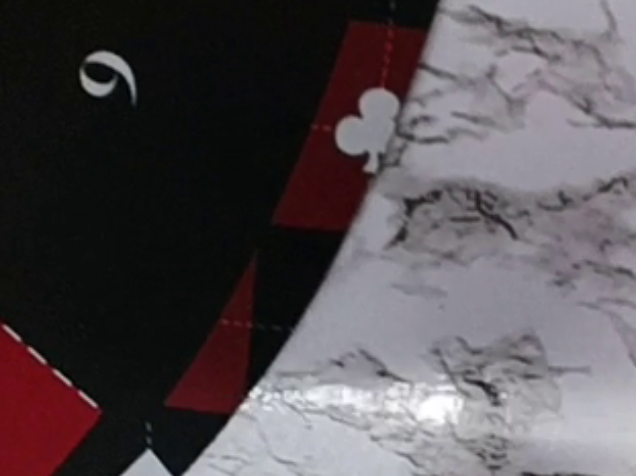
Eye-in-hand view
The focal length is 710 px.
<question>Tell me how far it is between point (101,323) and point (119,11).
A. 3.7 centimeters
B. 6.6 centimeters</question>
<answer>B.</answer>
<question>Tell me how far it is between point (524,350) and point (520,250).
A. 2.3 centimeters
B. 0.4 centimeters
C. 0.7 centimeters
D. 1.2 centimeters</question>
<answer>A.</answer>
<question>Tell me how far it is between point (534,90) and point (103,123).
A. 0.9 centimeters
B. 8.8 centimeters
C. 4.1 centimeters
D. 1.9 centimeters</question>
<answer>B.</answer>
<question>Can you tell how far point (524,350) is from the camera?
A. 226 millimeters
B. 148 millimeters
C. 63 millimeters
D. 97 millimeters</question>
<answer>B.</answer>
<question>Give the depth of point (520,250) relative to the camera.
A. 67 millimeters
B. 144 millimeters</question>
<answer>B.</answer>
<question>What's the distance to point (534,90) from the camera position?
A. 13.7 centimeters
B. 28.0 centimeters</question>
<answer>A.</answer>
